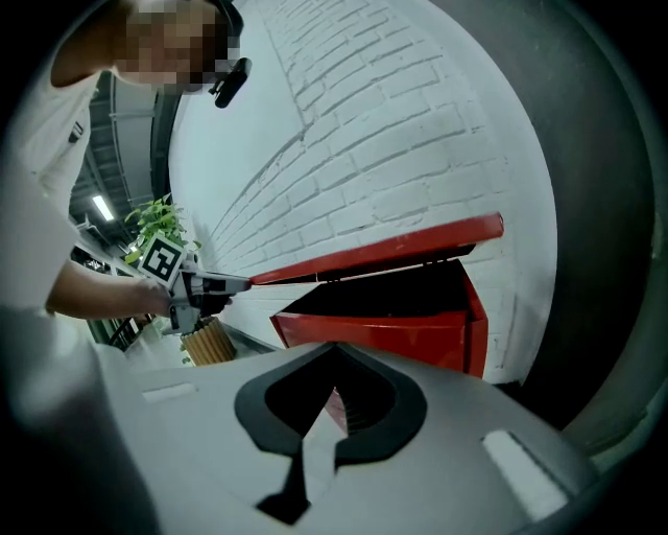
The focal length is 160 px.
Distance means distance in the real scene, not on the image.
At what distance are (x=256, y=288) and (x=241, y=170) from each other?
0.59 meters

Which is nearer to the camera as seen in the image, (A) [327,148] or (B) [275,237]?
(A) [327,148]

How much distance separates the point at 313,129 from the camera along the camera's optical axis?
1.118 ft

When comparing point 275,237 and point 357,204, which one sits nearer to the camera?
point 357,204

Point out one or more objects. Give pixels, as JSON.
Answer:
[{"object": "lid", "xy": [385, 250]}, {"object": "red fire extinguisher box", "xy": [396, 328]}]

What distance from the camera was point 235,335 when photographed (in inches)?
58.63

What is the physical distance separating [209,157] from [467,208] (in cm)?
123.2

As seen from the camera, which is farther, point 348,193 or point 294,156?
point 294,156

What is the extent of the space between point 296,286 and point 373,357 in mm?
539

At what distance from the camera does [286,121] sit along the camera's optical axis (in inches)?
14.30

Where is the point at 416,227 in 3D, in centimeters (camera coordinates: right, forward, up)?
(17.0, 30.4, 8.0)

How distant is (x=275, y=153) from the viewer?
427 millimetres

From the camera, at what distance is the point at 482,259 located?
0.25 meters

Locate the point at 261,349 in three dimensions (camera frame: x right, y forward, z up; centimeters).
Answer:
(-58.5, 109.6, -66.5)

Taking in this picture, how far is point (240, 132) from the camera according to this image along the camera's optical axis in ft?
1.58

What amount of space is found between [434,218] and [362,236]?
6.59 inches

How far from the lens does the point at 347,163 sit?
33.4 centimetres

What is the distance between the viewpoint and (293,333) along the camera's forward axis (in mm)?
250
